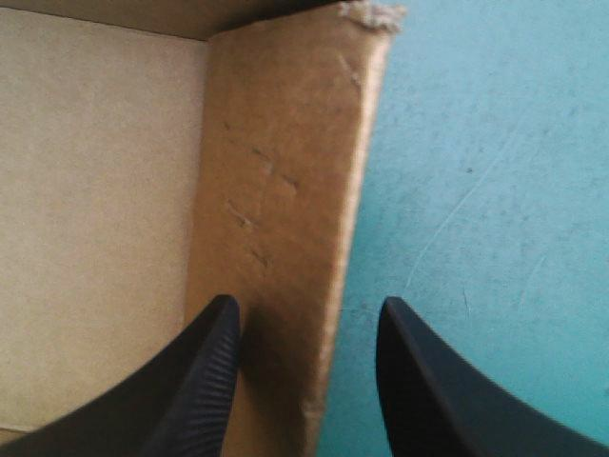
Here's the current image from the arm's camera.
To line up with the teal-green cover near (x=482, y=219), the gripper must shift right.
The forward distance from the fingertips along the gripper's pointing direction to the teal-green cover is 75 mm.
